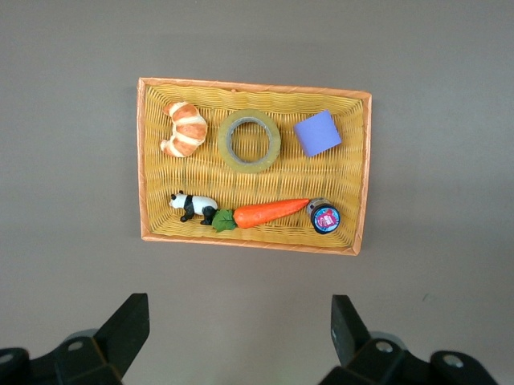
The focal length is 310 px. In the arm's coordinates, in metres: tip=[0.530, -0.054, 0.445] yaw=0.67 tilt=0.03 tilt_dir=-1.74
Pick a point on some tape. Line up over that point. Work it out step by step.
Tape: at (249, 115)
Going straight down, the gripper lands at: (259, 204)
Offset right in the image ≈ -0.013 m
Offset up in the image ≈ 0.159 m
Image right, in the arm's axes = (cos(yaw), sin(yaw)) = (cos(0.67), sin(0.67)) = (0.784, 0.621)
Image up, in the arm's axes = (-sin(yaw), cos(yaw)) = (-0.621, 0.784)
Move = offset right · image right + offset up · image up = -0.013 · (0.784, 0.621) + 0.159 · (-0.621, 0.784) = (-0.109, 0.117) m
New position = tip + move = (0.530, -0.054) + (-0.109, 0.117) = (0.421, 0.063) m
Distance to move = √((-0.109)² + 0.117²) = 0.160 m
Already lined up (within 0.02 m)? 0.160 ≥ 0.02, so no
